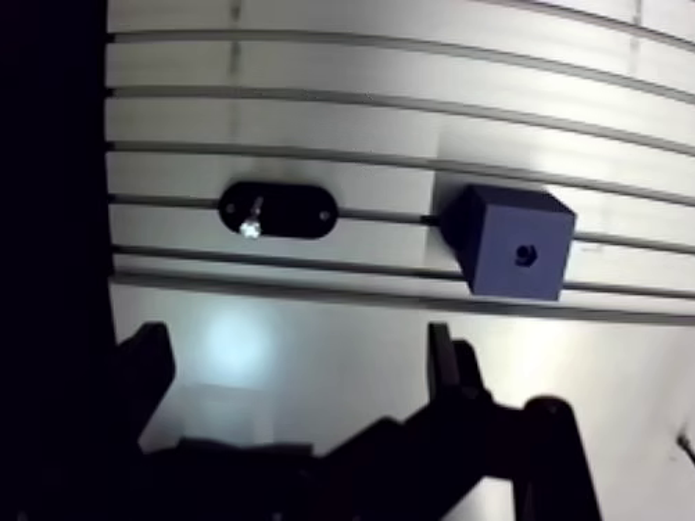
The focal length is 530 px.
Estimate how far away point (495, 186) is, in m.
0.453
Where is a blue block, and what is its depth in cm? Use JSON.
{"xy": [505, 225], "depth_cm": 39.4}
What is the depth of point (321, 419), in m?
0.526
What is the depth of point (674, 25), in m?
0.397
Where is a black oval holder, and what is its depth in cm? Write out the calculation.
Location: (297, 208)
Edge pixels: (218, 206), (337, 214)
Size in the image = sqrt((337 - 218)**2 + (214 - 206)**2) = 119 px
True size ~ 10.4 cm
Distance = focal length * true size / size in the image = 530 * 10.4 / 119 = 46.3 cm
